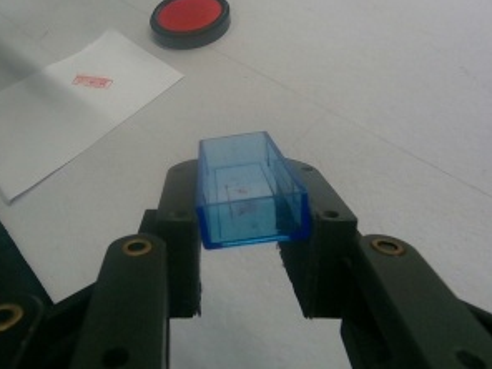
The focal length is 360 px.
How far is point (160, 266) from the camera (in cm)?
6.5
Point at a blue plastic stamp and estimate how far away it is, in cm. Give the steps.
Pixel: (253, 210)
Edge pixels: (196, 194), (300, 183)
Apparent size = sqrt((300 - 196)^2 + (194 - 183)^2) = 105 px
Physical size: about 2.4 cm
Distance from the camera = focal length * physical size / apparent size = 360 * 2.4 / 105 = 8.2 cm
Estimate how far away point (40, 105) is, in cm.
28.4
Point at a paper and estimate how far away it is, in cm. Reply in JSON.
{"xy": [40, 122], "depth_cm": 27.3}
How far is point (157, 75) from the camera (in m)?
0.28
